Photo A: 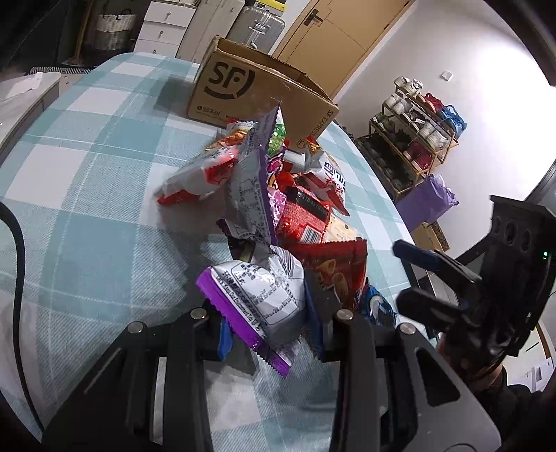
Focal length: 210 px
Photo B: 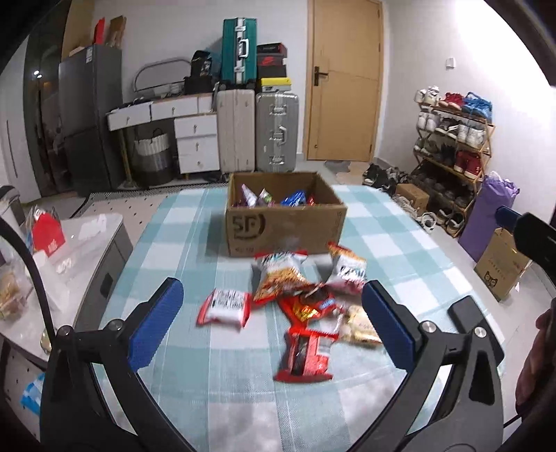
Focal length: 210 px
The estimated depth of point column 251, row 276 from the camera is 0.355 meters.
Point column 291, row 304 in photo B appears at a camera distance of 0.292 meters.
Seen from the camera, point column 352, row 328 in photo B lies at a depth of 0.258 meters.
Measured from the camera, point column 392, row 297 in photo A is 0.254 meters away.
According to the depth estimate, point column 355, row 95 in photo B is 1.944 meters from the camera.
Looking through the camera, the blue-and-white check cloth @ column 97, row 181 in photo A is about 0.136 meters away.
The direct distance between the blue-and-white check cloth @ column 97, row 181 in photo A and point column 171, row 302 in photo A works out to 0.121 meters.
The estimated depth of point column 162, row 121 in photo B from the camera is 1.531 meters.
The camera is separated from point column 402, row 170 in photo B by 1.948 meters.
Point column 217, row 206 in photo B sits 0.541 meters from the camera.
